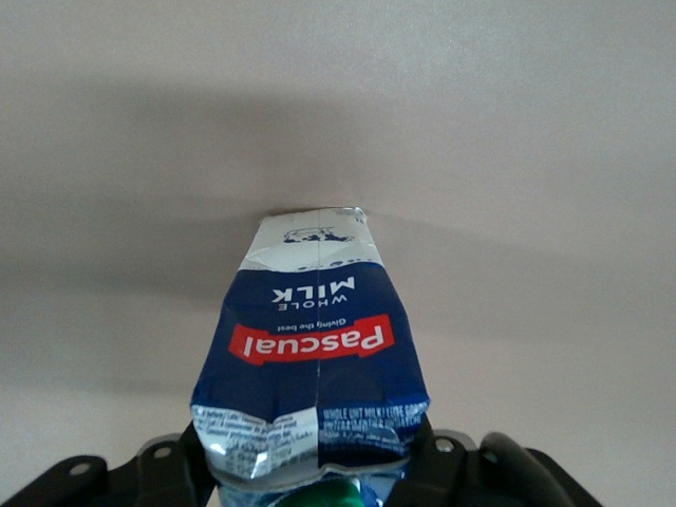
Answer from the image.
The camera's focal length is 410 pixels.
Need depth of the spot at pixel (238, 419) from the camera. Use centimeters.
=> 10.8 centimeters
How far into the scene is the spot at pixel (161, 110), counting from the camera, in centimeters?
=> 26.3 centimeters
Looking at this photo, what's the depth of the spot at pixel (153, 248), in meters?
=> 0.300 meters
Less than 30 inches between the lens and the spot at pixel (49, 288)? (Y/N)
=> Y
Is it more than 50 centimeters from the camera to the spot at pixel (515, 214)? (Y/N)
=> N
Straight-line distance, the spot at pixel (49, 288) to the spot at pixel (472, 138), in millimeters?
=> 332 millimeters
